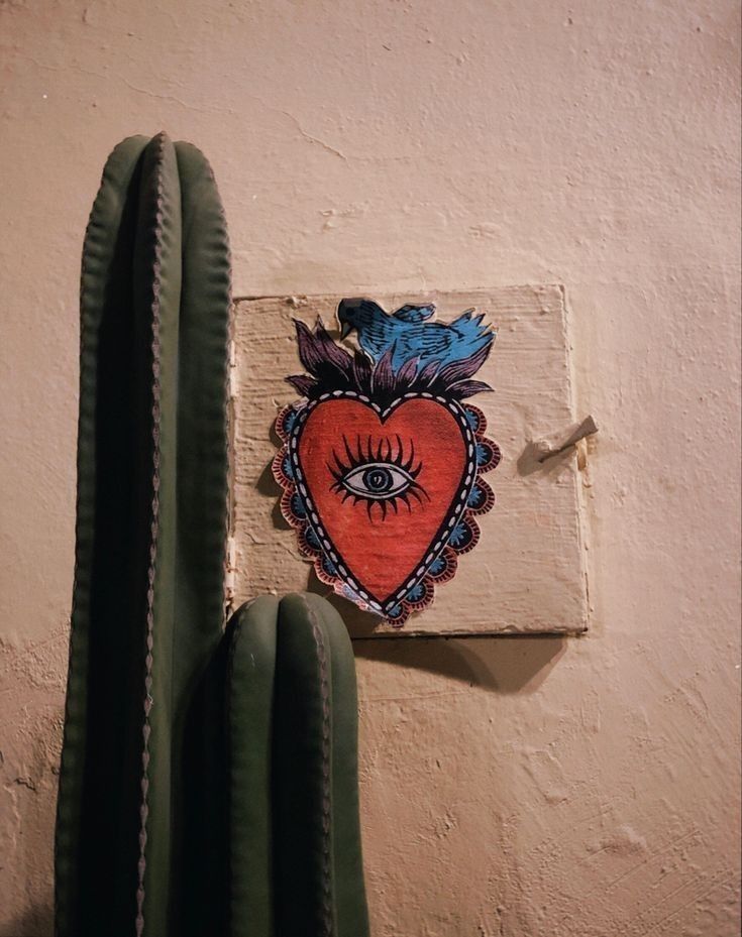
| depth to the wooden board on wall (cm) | 119.4 |
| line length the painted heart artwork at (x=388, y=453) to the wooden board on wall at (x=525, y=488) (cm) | 13.1 |
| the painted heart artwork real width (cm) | 20.0 |
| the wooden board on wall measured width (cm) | 34.3 |
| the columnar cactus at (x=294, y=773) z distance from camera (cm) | 88.2 |
